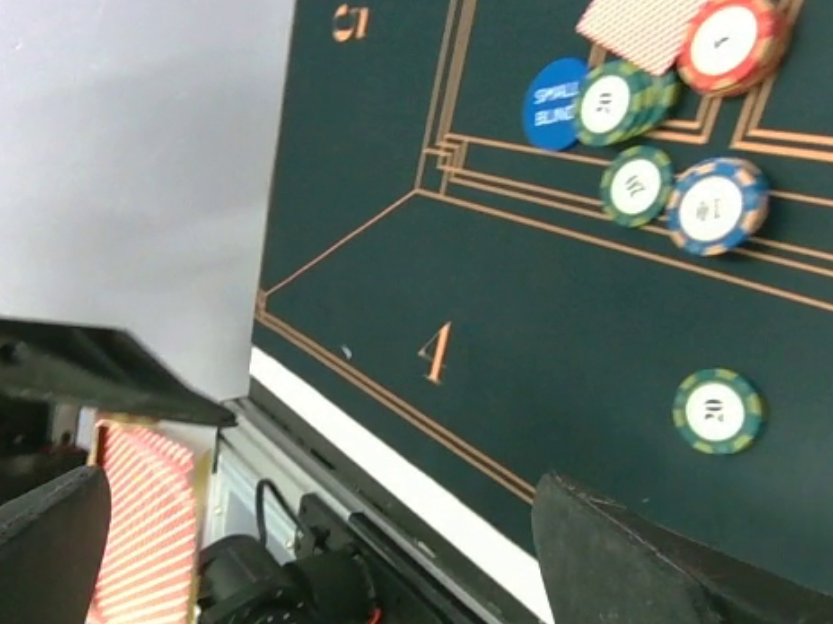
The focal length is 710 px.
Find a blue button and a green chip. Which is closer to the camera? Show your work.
Blue button: pixel (548, 103), depth: about 39.4 cm
Green chip: pixel (717, 411), depth: about 32.4 cm
Depths: 32.4 < 39.4
Answer: green chip
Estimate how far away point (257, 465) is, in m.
0.732
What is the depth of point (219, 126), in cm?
65.9
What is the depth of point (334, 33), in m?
0.568
